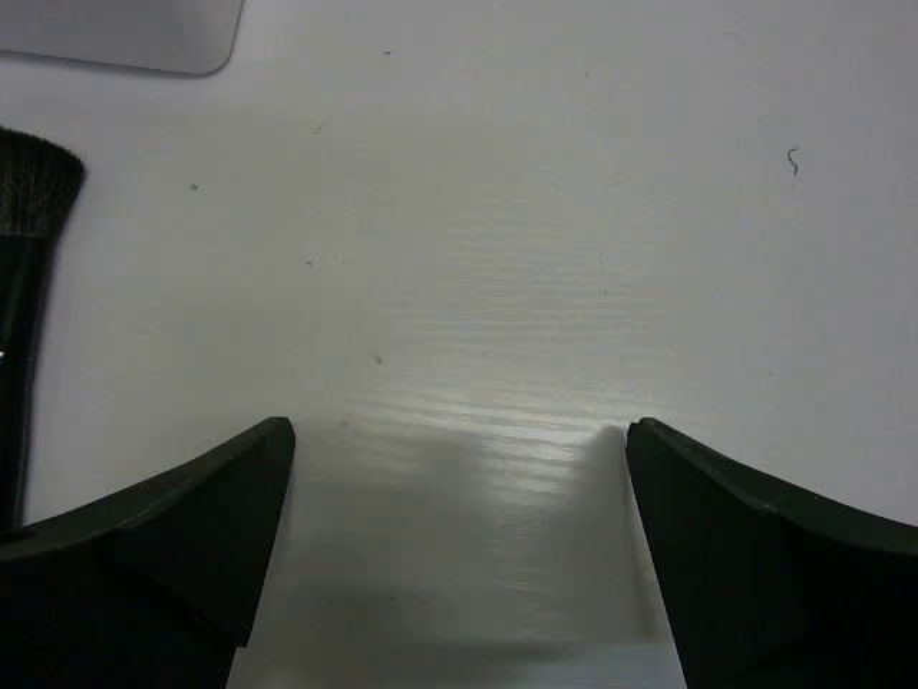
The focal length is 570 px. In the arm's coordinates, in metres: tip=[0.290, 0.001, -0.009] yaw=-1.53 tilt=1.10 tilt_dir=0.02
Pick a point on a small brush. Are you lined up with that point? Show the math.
Small brush: at (39, 172)
Going straight down, the gripper lands at: (458, 435)
Gap right in the image ≈ -0.119 m
Gap up in the image ≈ 0.074 m
Image right, in the arm's axes = (cos(yaw), sin(yaw)) = (cos(-1.53), sin(-1.53)) = (0.041, -0.999)
Image up, in the arm's axes = (-sin(yaw), cos(yaw)) = (0.999, 0.041)
Move = gap right × image right + gap up × image up = -0.119 × (0.041, -0.999) + 0.074 × (0.999, 0.041) = (0.069, 0.122) m
Goal = tip + move = (0.290, 0.001) + (0.069, 0.122) = (0.359, 0.123) m
Length of the move = √(0.069² + 0.122²) = 0.140 m
Lined up (within 0.02 m)? 0.140 ≥ 0.02, so no
